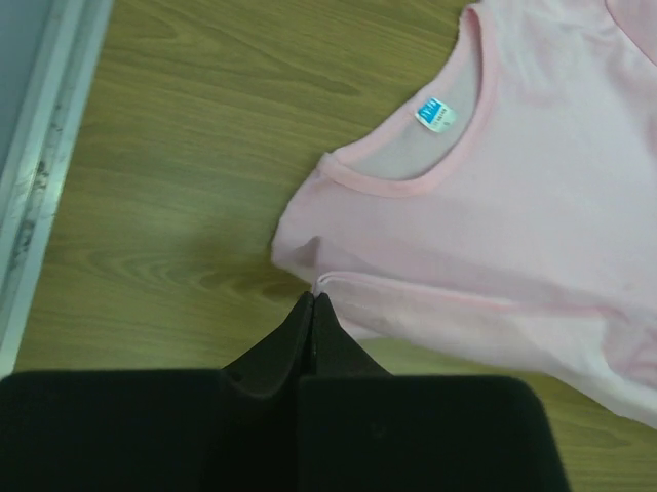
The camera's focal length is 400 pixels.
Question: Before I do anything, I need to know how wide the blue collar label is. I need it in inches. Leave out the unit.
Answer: 1.0

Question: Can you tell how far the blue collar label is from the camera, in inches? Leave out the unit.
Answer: 12.6

